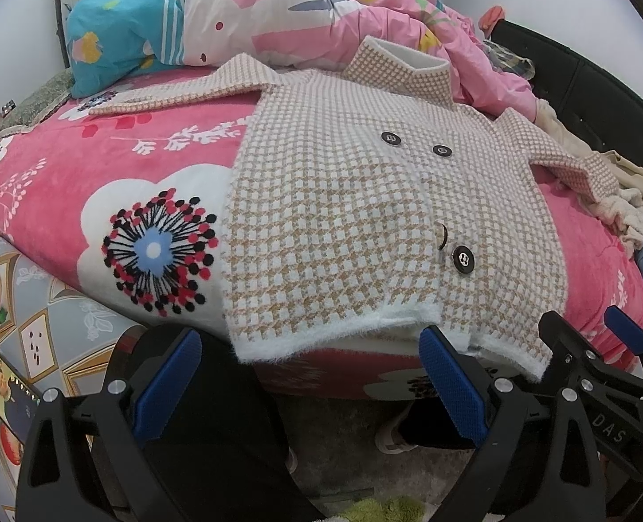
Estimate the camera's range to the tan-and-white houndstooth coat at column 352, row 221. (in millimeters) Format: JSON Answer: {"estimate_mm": 224}
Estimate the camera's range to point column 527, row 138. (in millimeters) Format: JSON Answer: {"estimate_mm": 365}
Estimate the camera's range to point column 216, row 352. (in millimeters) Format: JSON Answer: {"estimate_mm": 243}
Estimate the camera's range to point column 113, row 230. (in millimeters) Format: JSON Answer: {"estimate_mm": 214}
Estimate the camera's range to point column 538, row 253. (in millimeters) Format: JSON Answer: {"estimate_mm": 248}
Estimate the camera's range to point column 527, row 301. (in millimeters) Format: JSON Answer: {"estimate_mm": 223}
